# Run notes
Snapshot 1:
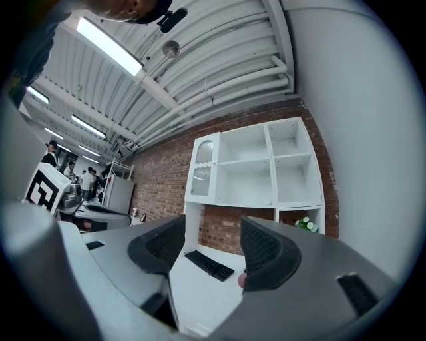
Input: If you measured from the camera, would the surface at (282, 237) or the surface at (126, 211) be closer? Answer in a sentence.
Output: In the depth comparison of the surface at (282, 237) and the surface at (126, 211), the closer one is the surface at (282, 237).
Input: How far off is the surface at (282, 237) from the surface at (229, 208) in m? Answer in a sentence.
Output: As the crow flies, the surface at (229, 208) to the surface at (282, 237) is 0.97 meters.
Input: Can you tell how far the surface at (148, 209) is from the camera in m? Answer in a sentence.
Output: As far as I can tell, the surface at (148, 209) is 1.61 meters from the camera.
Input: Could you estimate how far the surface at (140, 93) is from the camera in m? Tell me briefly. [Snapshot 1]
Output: The surface at (140, 93) sits 1.41 meters from the camera.
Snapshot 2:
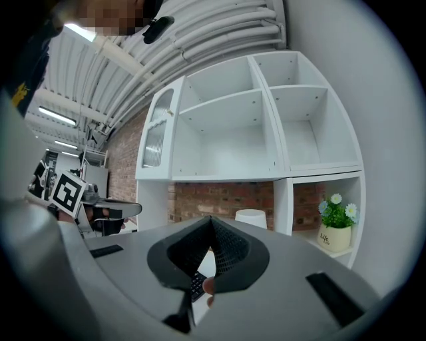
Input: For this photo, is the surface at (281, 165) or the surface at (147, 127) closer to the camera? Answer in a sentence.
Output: Out of the surface at (281, 165) and the surface at (147, 127), closest to the camera is the surface at (281, 165).
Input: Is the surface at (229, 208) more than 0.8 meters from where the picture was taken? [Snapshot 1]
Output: yep
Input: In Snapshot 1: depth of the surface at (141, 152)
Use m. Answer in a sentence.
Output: The range from the camera to the surface at (141, 152) is 2.79 meters.
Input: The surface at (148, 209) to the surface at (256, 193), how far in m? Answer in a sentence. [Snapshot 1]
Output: The 3D distance between the surface at (148, 209) and the surface at (256, 193) comes to 1.85 meters.
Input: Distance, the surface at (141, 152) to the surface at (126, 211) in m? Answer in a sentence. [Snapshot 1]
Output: Between the surface at (141, 152) and the surface at (126, 211), the distance is 1.79 meters.
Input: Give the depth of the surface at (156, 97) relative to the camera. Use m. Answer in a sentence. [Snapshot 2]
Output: The estimated depth of the surface at (156, 97) from the camera is 0.58 meters.
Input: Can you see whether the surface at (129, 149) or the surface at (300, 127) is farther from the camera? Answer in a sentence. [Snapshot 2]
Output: Of the surface at (129, 149) and the surface at (300, 127), the more remote from the camera is the surface at (129, 149).
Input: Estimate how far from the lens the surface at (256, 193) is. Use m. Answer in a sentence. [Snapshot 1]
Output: The surface at (256, 193) lies at roughly 0.82 meters from the camera.
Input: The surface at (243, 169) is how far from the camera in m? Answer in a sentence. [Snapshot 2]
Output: In camera coordinates, the surface at (243, 169) has a depth of 0.52 meters.
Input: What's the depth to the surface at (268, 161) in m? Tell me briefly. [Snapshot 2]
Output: The depth of the surface at (268, 161) is 0.46 meters.
